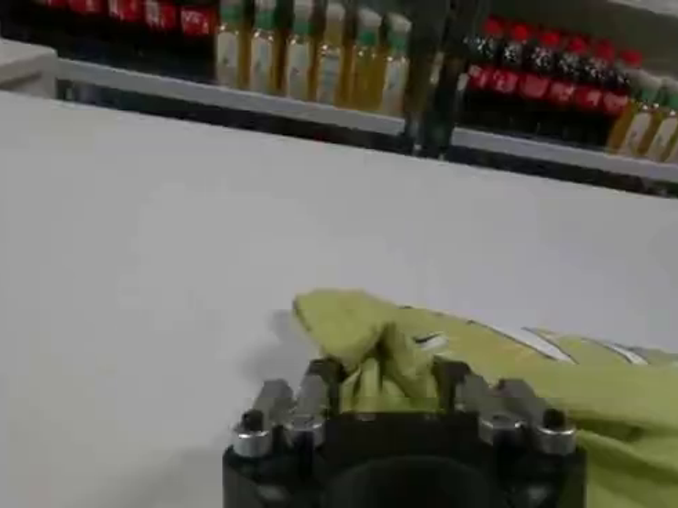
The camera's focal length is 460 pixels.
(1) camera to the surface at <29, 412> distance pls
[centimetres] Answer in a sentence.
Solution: The surface at <29, 412> is at a depth of 18.6 cm.
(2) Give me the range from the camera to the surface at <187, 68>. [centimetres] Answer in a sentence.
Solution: The z-distance from the camera to the surface at <187, 68> is 100.3 cm.
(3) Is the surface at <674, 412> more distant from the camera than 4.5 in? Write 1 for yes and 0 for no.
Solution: 1
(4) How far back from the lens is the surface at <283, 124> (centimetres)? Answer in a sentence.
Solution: In camera coordinates, the surface at <283, 124> has a depth of 118.1 cm.
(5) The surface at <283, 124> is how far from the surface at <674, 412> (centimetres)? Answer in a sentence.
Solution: The Euclidean distance from the surface at <674, 412> to the surface at <283, 124> measures 110.0 cm.
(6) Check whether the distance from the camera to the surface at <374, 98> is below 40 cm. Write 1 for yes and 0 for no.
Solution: 0
